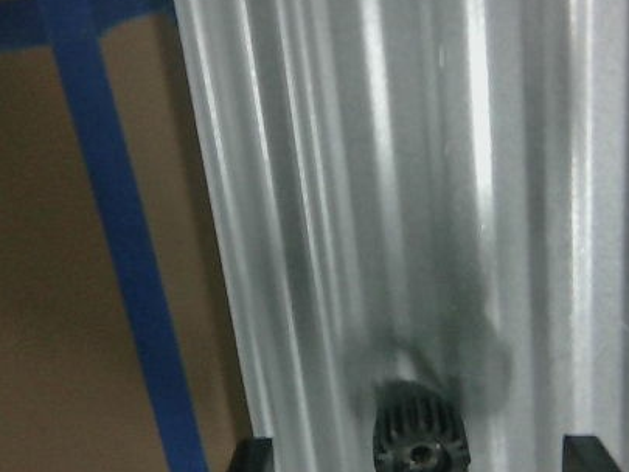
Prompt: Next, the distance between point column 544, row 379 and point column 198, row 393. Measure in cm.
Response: 8.2 centimeters.

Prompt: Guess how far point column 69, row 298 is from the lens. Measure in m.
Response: 0.171 meters.

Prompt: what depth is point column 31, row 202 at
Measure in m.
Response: 0.163 meters.

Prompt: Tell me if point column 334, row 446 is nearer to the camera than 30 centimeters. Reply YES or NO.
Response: YES.

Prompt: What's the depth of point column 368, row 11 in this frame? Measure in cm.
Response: 14.0 centimeters.

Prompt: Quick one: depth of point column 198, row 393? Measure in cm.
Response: 17.6 centimeters.

